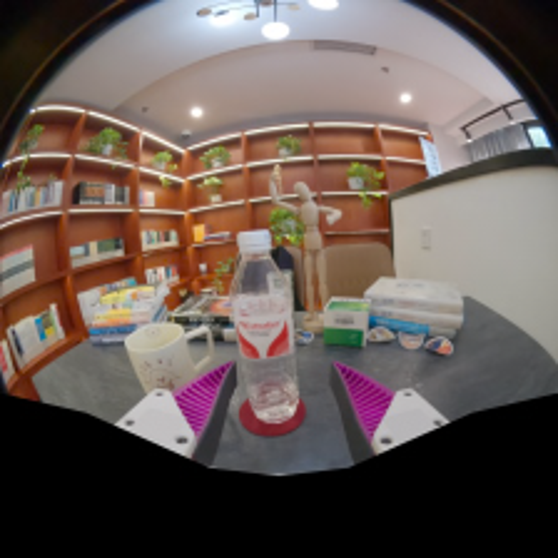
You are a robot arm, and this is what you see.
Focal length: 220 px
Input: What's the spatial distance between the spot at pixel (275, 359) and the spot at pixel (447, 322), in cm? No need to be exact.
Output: 36
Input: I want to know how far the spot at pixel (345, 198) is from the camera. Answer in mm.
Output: 2233
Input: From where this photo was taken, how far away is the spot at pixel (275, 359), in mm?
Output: 201
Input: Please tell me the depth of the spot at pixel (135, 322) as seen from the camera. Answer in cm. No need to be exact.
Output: 46
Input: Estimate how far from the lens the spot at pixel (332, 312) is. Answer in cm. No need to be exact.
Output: 40
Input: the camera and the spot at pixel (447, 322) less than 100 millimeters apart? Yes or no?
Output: No.
